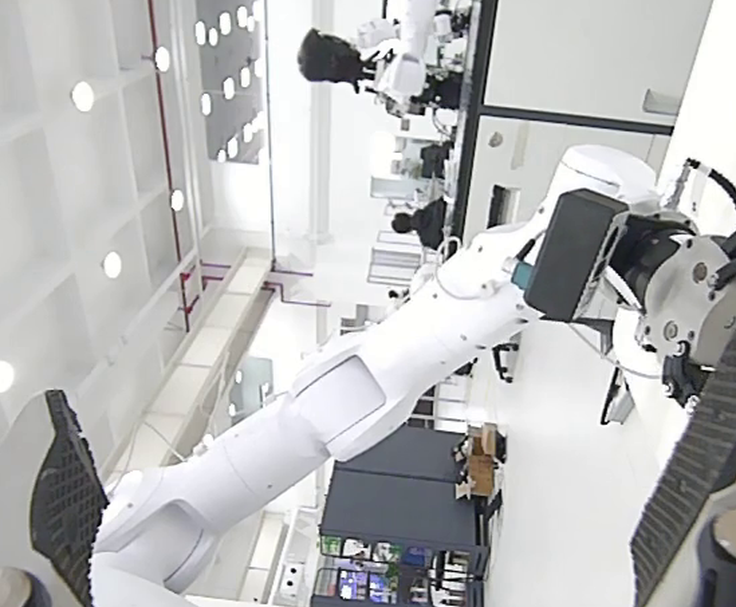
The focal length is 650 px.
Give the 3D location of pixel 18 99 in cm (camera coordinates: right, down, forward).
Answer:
(-235.0, -134.8, 446.5)

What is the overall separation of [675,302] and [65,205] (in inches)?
204.38

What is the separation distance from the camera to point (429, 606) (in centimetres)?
470.8

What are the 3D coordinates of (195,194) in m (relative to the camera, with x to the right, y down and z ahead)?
(-1.709, -1.029, 6.362)

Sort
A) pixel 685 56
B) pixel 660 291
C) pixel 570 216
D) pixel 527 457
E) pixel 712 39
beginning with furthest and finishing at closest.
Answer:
1. pixel 527 457
2. pixel 685 56
3. pixel 712 39
4. pixel 660 291
5. pixel 570 216

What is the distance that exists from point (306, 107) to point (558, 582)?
4687 mm

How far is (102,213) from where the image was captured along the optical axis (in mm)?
5396

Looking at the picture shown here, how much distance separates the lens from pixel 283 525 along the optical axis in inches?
218.29

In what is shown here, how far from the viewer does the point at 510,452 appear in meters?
4.52

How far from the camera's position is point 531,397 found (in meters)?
4.11

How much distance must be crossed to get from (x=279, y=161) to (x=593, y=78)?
554.6 cm

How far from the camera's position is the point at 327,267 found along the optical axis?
6.42m

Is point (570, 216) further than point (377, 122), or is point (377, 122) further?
point (377, 122)

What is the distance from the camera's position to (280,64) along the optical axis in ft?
20.29

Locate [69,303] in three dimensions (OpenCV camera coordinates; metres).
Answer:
(-2.333, 0.008, 5.076)

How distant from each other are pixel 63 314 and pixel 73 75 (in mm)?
1757

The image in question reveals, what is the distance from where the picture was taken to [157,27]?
19.286ft

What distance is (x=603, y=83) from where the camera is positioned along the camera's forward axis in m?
0.93

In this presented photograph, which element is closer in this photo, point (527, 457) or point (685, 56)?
point (685, 56)

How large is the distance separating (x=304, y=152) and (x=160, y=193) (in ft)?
4.55

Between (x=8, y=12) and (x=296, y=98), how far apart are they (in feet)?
7.87

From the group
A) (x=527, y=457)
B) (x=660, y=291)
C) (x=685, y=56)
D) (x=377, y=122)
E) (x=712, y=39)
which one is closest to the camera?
(x=660, y=291)

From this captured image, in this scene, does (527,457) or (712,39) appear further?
(527,457)
